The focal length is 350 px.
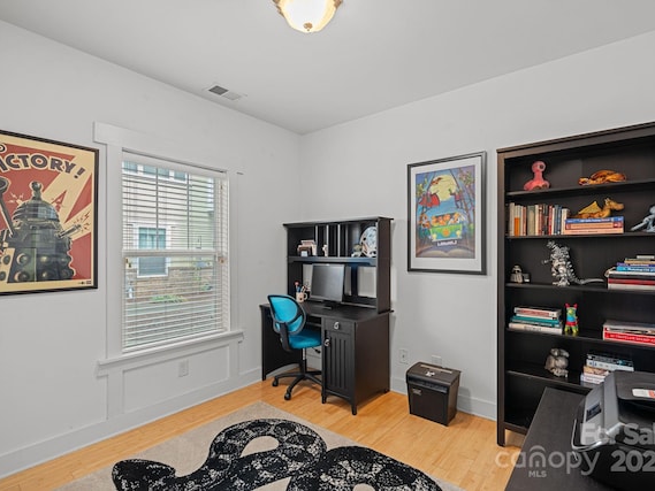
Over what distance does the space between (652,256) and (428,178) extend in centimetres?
160

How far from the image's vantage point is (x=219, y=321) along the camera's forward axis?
3.34 m

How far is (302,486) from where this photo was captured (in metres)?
1.97

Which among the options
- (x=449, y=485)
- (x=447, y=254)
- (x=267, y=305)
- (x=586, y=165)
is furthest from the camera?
(x=267, y=305)

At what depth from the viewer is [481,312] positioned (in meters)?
2.80

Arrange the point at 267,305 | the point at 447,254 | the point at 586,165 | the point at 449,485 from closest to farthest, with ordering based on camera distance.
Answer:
the point at 449,485
the point at 586,165
the point at 447,254
the point at 267,305

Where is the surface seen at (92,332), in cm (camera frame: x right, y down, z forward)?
(-164, 61, 247)

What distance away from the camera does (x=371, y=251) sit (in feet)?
10.7

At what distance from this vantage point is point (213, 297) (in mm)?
3294

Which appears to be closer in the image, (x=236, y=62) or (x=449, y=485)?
(x=449, y=485)

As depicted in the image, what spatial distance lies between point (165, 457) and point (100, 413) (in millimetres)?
623

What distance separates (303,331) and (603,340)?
92.0 inches

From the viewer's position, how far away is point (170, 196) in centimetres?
297

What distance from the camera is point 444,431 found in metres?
2.56

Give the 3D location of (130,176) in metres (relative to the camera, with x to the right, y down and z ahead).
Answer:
(-1.52, -0.53, 2.72)

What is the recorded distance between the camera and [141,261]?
278cm

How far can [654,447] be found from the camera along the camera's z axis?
82 centimetres

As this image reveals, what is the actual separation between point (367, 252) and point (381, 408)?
1364 millimetres

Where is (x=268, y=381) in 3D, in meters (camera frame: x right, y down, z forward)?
(-0.60, 1.39, 3.58)

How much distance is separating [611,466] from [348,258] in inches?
101

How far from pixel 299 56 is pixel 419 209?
5.24 feet

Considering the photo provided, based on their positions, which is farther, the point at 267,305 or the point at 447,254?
the point at 267,305

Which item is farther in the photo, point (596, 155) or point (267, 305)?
point (267, 305)
